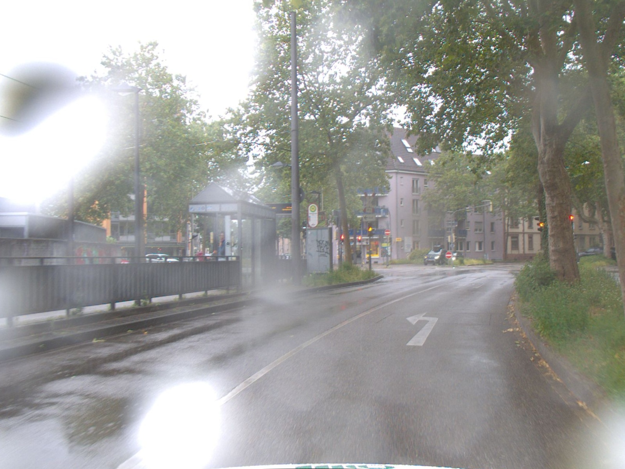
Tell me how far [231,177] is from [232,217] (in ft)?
199

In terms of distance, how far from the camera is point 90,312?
445 inches

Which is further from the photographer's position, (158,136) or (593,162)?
(158,136)

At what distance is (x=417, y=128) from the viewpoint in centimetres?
2554

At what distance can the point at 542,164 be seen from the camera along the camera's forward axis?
617 inches

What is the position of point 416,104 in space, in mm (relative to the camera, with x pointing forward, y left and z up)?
(24396, -4016, 4796)

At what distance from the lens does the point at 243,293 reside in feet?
60.2

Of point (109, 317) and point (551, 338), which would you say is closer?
point (551, 338)

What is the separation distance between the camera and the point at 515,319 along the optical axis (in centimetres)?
1172

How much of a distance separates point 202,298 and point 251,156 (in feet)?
62.4

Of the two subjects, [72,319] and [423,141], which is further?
[423,141]

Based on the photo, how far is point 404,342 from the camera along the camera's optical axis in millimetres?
9059

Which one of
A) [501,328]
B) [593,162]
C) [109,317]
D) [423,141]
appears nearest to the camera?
[501,328]

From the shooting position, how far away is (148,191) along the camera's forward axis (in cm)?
4534

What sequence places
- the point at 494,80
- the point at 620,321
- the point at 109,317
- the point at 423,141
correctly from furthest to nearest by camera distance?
1. the point at 423,141
2. the point at 494,80
3. the point at 109,317
4. the point at 620,321

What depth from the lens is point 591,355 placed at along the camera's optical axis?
6.50 meters

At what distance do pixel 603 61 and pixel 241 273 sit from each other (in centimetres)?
1221

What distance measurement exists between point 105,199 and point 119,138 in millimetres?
4499

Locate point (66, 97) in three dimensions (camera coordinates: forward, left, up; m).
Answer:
(59.39, 23.24, 12.26)

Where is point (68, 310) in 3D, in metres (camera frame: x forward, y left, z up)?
(10.87, 4.20, -1.24)

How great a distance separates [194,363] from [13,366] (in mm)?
2200

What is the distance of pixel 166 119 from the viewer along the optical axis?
1919 inches

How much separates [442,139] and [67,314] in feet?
65.9
